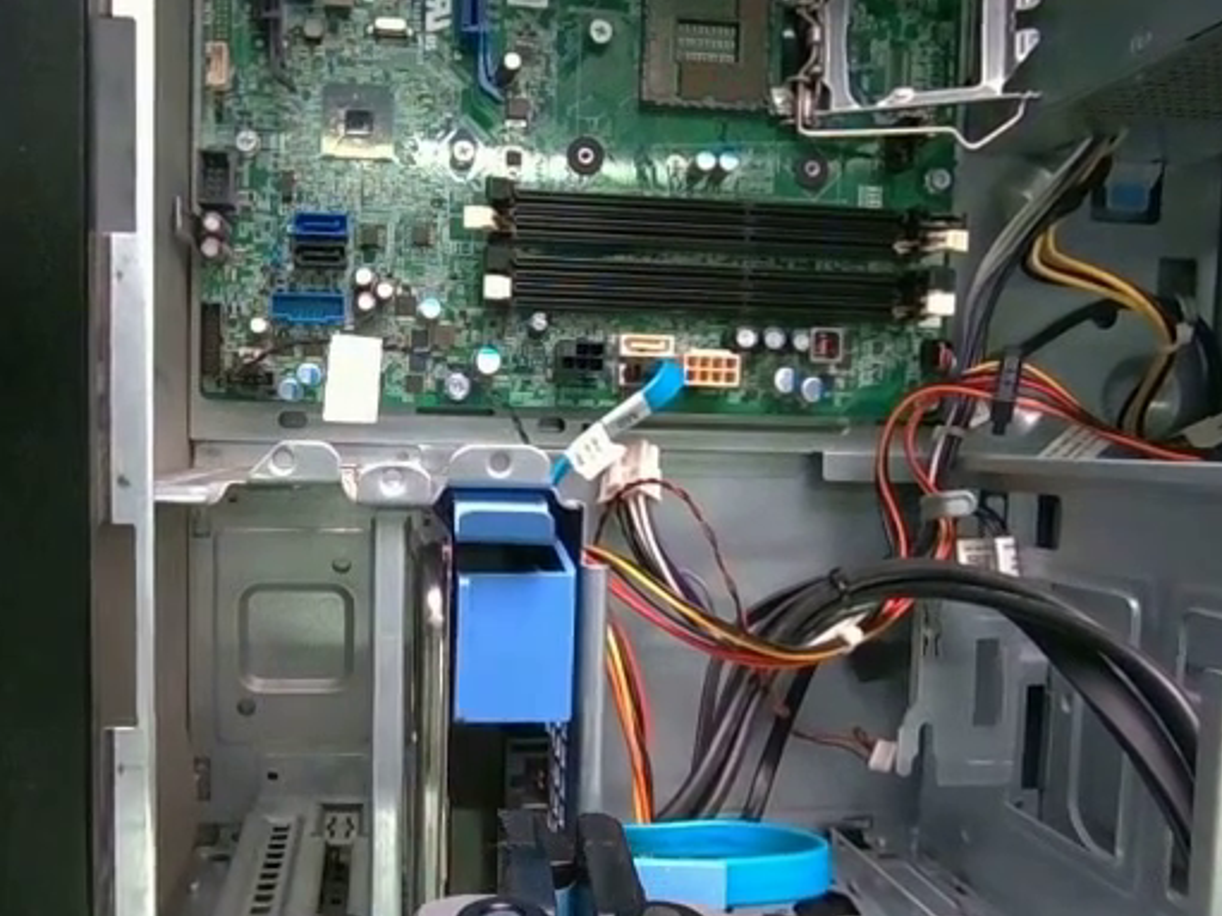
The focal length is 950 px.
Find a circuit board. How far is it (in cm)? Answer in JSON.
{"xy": [455, 77], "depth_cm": 29.5}
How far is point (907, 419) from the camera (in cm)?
30.6
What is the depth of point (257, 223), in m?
0.29
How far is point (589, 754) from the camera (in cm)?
17.8
